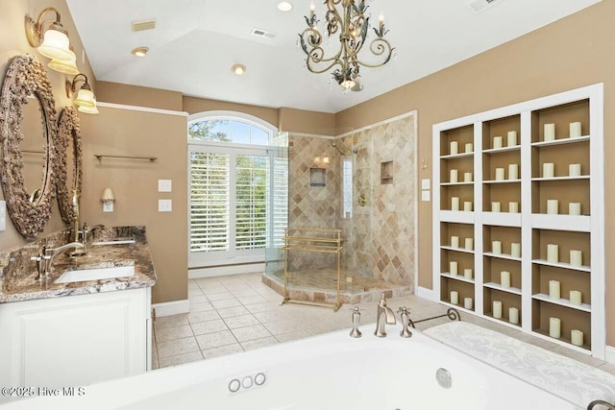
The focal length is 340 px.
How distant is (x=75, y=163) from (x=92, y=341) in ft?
7.08

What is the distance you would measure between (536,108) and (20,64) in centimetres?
384

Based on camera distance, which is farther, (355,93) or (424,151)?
(355,93)

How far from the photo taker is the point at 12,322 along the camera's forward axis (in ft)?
4.88

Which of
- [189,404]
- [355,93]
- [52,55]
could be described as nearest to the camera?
[189,404]

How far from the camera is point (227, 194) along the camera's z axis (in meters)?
5.73

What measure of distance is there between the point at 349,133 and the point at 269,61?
1579mm

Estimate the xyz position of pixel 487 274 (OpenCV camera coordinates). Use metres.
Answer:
(1.95, 0.75, 3.68)

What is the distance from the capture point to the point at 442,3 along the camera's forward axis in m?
3.32

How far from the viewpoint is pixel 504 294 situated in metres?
3.59

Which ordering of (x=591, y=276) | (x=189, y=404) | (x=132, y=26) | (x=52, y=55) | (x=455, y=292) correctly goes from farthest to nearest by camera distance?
(x=455, y=292), (x=132, y=26), (x=591, y=276), (x=52, y=55), (x=189, y=404)

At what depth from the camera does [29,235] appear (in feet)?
6.48

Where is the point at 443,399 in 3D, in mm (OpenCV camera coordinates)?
(683, 979, 1711)

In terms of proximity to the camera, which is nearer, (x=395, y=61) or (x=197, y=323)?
(x=197, y=323)

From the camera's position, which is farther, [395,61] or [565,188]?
[395,61]

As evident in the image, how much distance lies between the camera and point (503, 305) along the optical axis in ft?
11.8

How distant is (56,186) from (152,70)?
8.76 ft

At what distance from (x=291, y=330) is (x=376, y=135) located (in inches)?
125

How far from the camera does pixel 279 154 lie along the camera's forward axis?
5.39m

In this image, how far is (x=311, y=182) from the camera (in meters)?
5.14

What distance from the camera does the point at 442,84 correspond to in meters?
4.13

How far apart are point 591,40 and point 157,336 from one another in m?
4.55

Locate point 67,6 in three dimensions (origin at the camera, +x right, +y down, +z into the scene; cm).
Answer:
(-194, -161, 276)
